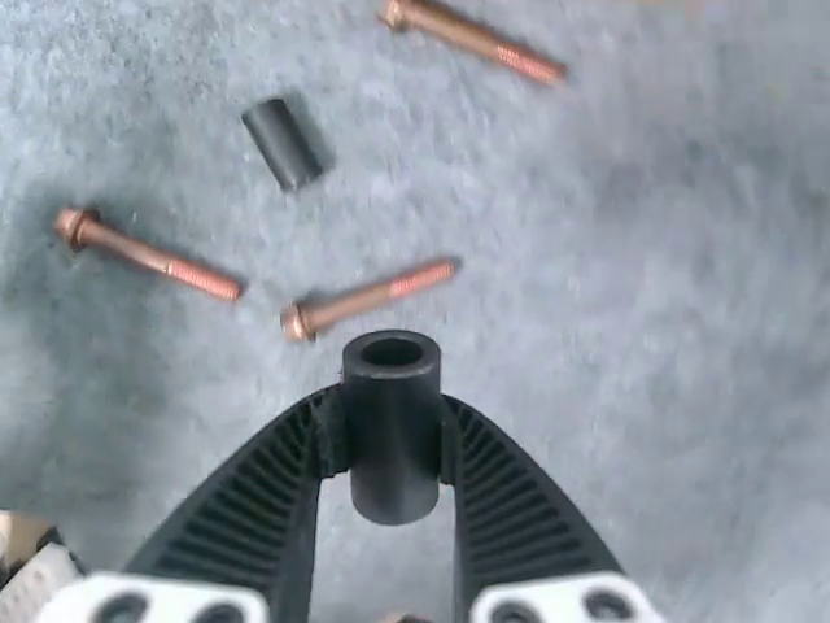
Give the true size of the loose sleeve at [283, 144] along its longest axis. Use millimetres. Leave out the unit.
33

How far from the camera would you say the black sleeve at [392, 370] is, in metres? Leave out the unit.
0.115

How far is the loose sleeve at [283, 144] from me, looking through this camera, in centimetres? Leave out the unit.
22.3

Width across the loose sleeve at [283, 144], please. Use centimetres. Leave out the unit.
1.7

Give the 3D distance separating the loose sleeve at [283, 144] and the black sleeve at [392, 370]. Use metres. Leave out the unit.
0.140

